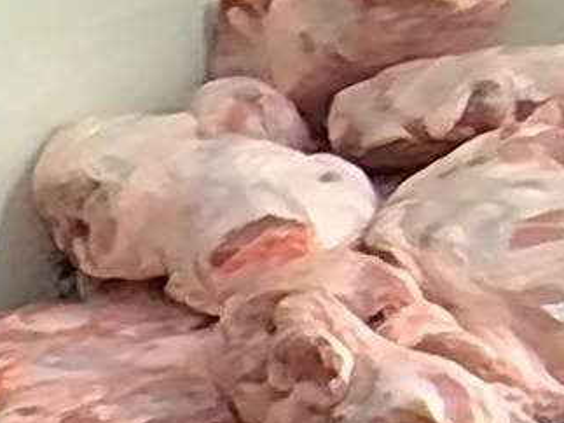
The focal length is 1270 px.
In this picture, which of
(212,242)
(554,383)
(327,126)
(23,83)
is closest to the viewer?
(554,383)

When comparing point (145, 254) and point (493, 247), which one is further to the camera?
point (145, 254)

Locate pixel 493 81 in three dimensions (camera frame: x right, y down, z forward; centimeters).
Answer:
(21.7, -13.4, 131.1)

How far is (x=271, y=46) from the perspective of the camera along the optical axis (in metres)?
1.522

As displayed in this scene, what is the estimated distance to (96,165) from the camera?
1253 mm

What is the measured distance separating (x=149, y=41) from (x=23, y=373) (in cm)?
46.7

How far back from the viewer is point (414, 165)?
1.376m

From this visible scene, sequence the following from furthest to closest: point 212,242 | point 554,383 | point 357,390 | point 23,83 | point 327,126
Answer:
point 327,126
point 23,83
point 212,242
point 554,383
point 357,390

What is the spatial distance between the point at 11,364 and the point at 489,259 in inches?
17.24

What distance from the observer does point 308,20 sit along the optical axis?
1.486 m

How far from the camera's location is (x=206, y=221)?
1.192m

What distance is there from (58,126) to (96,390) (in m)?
0.396

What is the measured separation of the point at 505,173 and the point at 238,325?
29.7 centimetres

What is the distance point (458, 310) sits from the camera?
1081 millimetres

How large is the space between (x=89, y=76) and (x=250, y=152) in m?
0.261

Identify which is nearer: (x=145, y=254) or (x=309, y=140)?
(x=145, y=254)

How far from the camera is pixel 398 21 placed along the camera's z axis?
1.429 meters

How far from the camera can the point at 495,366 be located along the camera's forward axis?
0.942 meters

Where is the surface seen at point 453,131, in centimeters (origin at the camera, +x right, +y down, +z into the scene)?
(17.8, -8.3, 132.4)

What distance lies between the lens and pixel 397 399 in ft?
2.890

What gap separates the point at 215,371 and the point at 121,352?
0.376 ft

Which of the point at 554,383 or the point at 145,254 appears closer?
the point at 554,383

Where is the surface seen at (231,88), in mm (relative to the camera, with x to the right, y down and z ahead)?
(-58, -141, 1461)
